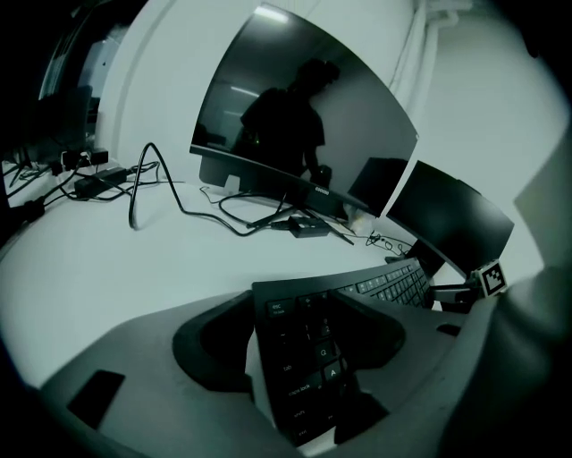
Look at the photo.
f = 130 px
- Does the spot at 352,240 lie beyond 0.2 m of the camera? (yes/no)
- Yes
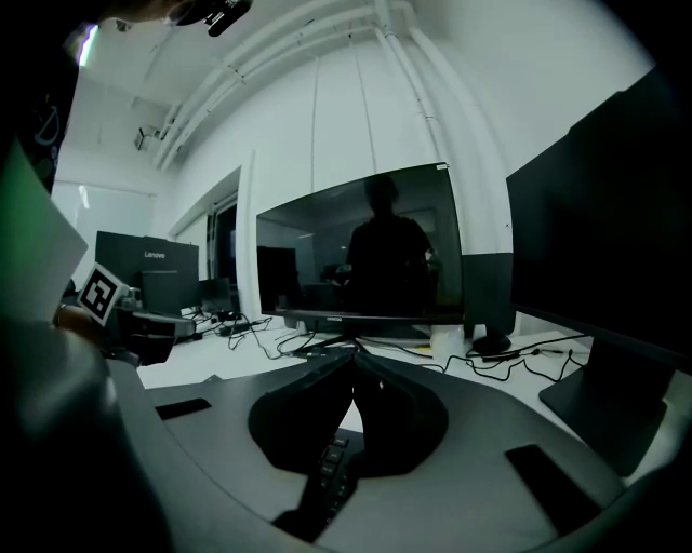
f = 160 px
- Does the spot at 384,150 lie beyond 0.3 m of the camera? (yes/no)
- Yes
